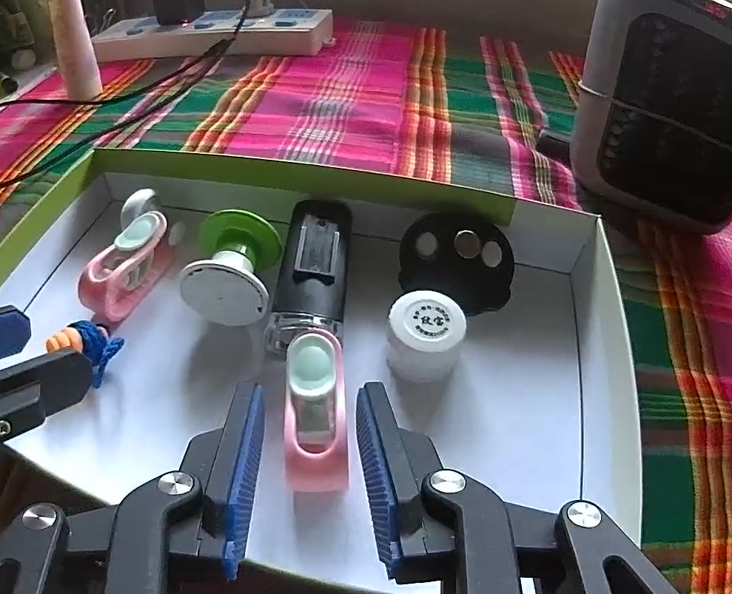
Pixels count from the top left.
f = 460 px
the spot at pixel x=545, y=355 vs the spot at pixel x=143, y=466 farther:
the spot at pixel x=545, y=355
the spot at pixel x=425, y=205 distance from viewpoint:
18.4 cm
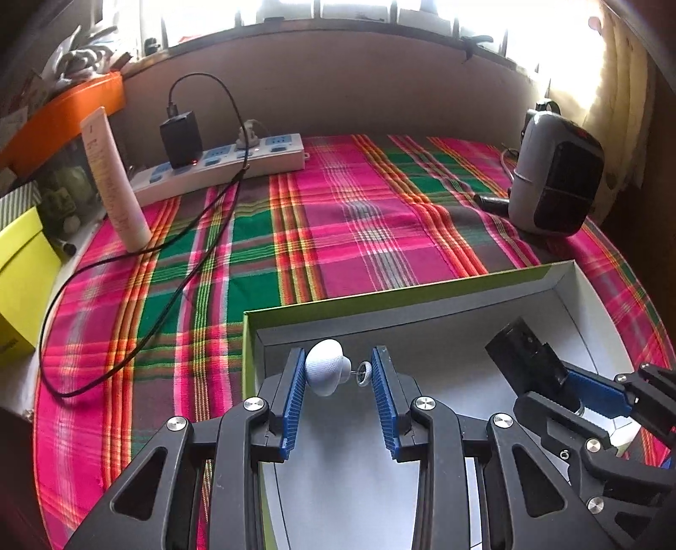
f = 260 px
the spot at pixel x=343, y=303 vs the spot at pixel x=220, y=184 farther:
the spot at pixel x=220, y=184
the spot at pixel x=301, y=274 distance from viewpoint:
17.9 cm
